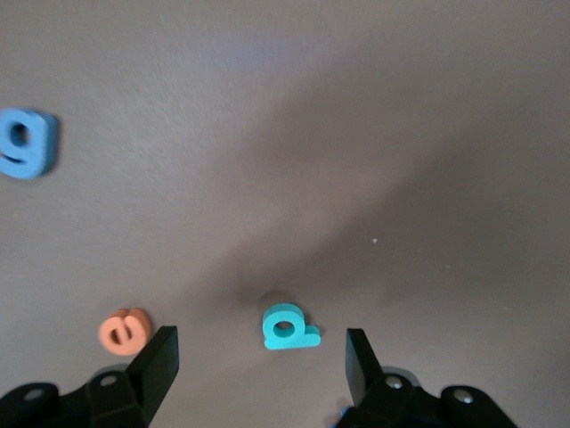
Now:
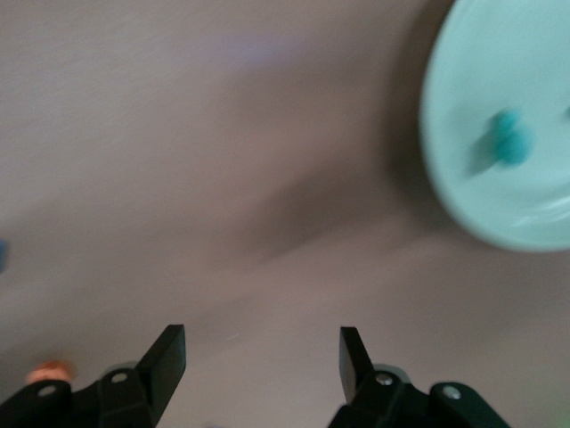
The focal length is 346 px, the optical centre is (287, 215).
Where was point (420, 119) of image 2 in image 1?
out of view
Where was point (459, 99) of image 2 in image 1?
out of view
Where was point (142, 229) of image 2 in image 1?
[237, 72]
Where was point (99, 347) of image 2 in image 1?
[183, 281]
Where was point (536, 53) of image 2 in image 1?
out of view
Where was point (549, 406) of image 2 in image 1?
out of view
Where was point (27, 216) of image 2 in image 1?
[84, 72]
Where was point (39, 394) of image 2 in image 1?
on the gripper
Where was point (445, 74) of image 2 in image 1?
out of view
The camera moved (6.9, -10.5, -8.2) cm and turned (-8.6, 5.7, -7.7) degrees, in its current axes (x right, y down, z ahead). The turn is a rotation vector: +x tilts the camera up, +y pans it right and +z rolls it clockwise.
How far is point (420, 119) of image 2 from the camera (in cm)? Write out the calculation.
Same point in image 1: out of view, so can't triangulate
Depth by eye ~ 21.3 cm
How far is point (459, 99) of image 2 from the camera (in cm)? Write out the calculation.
Same point in image 1: out of view, so can't triangulate
Depth by eye ~ 20.4 cm
